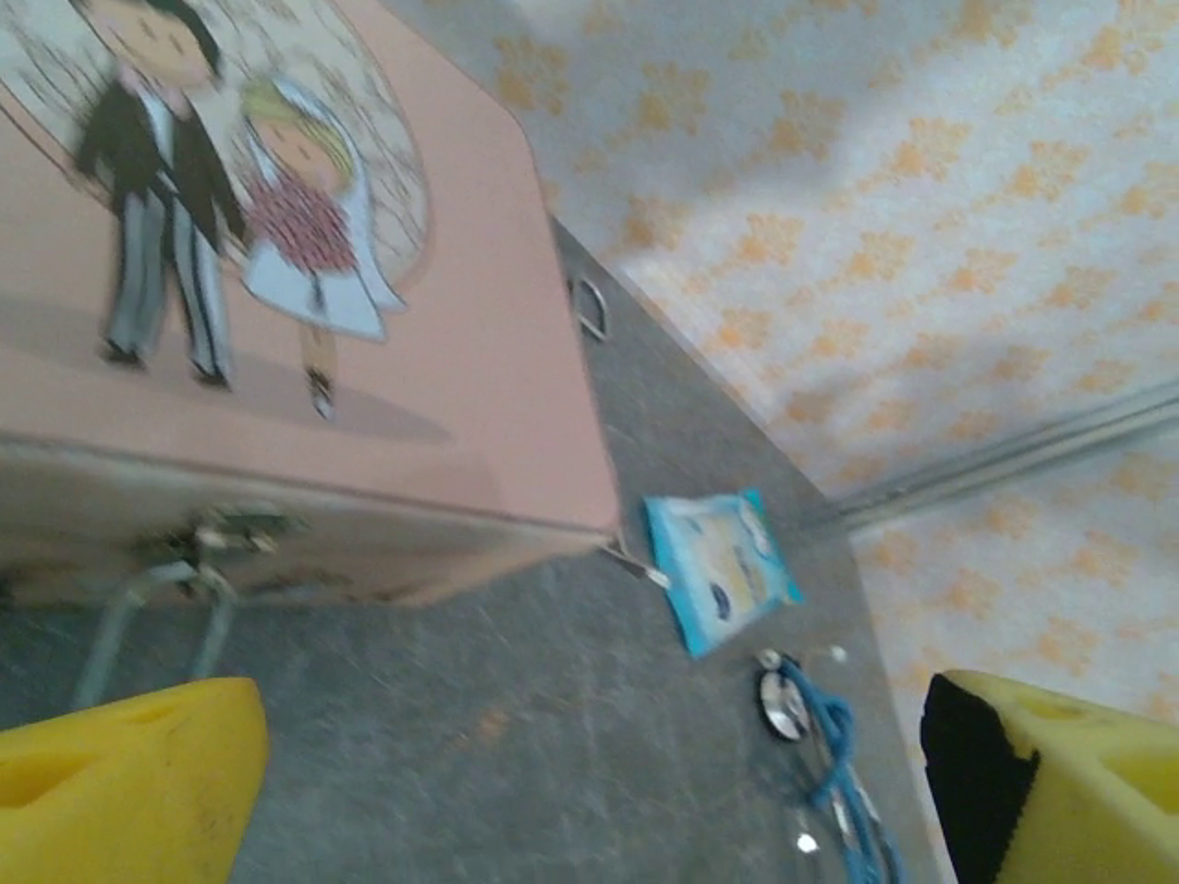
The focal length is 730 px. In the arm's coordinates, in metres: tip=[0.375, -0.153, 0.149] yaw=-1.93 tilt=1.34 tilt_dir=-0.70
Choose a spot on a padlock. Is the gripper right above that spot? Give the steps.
Padlock: at (116, 632)
Spot straight below the gripper: (327, 780)
Offset right in the picture ≈ -0.013 m
Offset up in the picture ≈ 0.043 m
Picture right, in the arm's axes = (cos(yaw), sin(yaw)) = (cos(-1.93), sin(-1.93)) = (-0.352, -0.936)
Picture up, in the arm's axes = (-sin(yaw), cos(yaw)) = (0.936, -0.352)
Move = offset right * picture right + offset up * picture up = -0.013 * (-0.352, -0.936) + 0.043 * (0.936, -0.352) = (0.045, -0.003) m
Target = tip + move = (0.375, -0.153) + (0.045, -0.003) = (0.420, -0.156) m
Length of the move = sqrt(0.045^2 + (-0.003)^2) = 0.045 m
Lined up (within 0.02 m)? 0.045 >= 0.02, so no
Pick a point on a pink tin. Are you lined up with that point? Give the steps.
Pink tin: at (371, 369)
Spot straight below the gripper: (327, 780)
Offset right in the picture ≈ -0.014 m, after correcting for the viewing angle (in raw pixels, the point is right of the landing spot)
Offset up in the picture ≈ 0.083 m
Picture right, in the arm's axes = (cos(yaw), sin(yaw)) = (cos(-1.93), sin(-1.93)) = (-0.352, -0.936)
Picture up, in the arm's axes = (-sin(yaw), cos(yaw)) = (0.936, -0.352)
Move = offset right * picture right + offset up * picture up = -0.014 * (-0.352, -0.936) + 0.083 * (0.936, -0.352) = (0.083, -0.016) m
Target = tip + move = (0.375, -0.153) + (0.083, -0.016) = (0.458, -0.169) m
Length of the move = sqrt(0.083^2 + (-0.016)^2) = 0.085 m
Lined up (within 0.02 m)? 0.085 >= 0.02, so no
